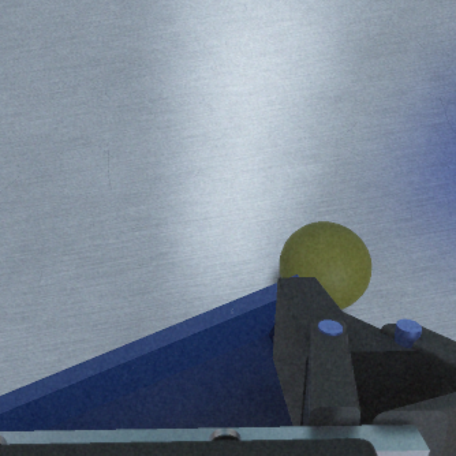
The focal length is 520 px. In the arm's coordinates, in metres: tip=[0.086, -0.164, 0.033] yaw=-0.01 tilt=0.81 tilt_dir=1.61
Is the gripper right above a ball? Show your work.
Ball: at (329, 260)
Going straight down, the gripper lands at: (166, 379)
Error right in the image ~ 0.070 m
Error up in the image ~ 0.041 m
Image right, in the arm's axes = (cos(yaw), sin(yaw)) = (cos(-0.01), sin(-0.01)) = (1.000, -0.010)
Image up, in the arm's axes = (-sin(yaw), cos(yaw)) = (0.010, 1.000)
Move = error right * image right + error up * image up = 0.070 * (1.000, -0.010) + 0.041 * (0.010, 1.000) = (0.070, 0.040) m
Goal = tip + move = (0.086, -0.164) + (0.070, 0.040) = (0.156, -0.124) m
Distance to move = sqrt(0.070**2 + 0.040**2) = 0.081 m
Lined up (within 0.02 m)? 0.081 >= 0.02, so no
